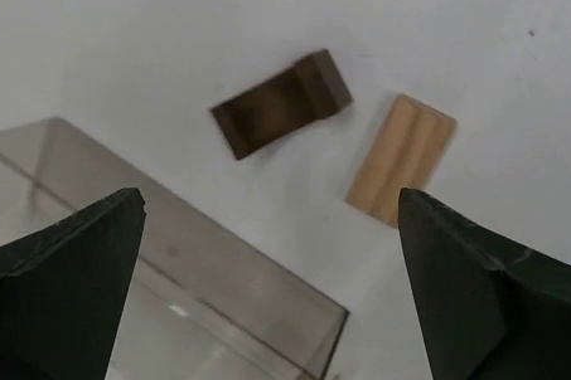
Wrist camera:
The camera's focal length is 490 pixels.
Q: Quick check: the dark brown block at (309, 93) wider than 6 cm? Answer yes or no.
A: No
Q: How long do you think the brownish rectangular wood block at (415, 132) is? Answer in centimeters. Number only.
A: 5.9
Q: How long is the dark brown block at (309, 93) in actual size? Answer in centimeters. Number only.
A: 6.3
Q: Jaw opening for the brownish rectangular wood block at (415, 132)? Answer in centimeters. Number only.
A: 3.0
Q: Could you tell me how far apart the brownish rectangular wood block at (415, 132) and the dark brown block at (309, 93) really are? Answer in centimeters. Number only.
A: 5.2
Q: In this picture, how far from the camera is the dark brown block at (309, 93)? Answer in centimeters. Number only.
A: 22.1
